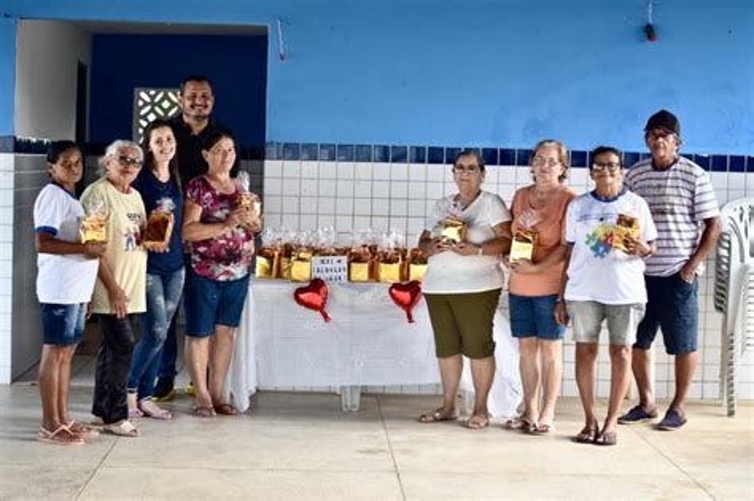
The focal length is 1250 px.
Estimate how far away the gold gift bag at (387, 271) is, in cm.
653.9
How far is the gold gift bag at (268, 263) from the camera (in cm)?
657.8
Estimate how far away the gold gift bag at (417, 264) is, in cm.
654.3
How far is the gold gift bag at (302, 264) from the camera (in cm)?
649.6
